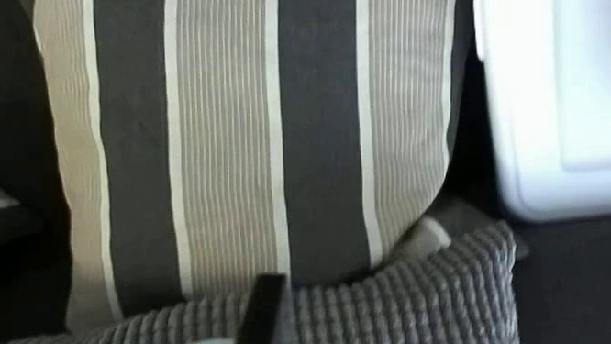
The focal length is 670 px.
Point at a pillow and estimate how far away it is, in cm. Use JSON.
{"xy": [251, 48], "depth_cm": 57.9}
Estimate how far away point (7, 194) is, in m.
0.829
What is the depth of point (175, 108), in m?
0.583
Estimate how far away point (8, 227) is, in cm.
81.2
